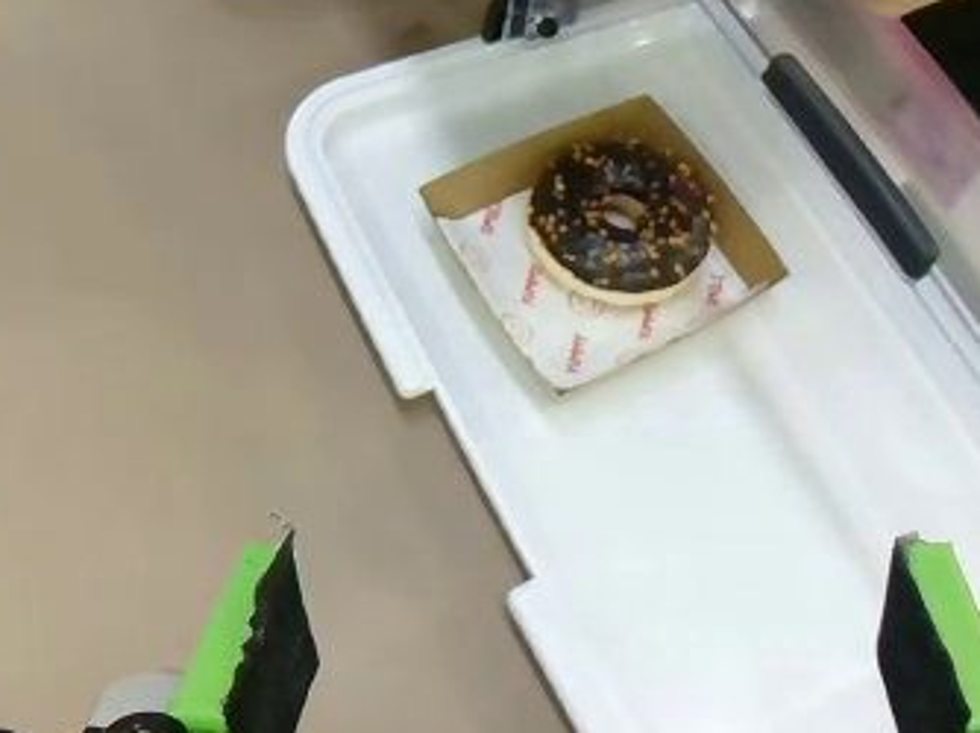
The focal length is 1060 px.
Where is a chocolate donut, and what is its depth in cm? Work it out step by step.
Position in the image: (620, 221)
Endpoints: (529, 222), (711, 222)
Apparent size = 711 - 529 = 182 px
Real size ~ 9.1 cm
Distance from the camera = focal length * real size / apparent size = 1060 * 9.1 / 182 = 53.0 cm
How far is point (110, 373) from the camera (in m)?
0.474
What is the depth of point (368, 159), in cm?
54.2
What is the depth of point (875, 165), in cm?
34.6
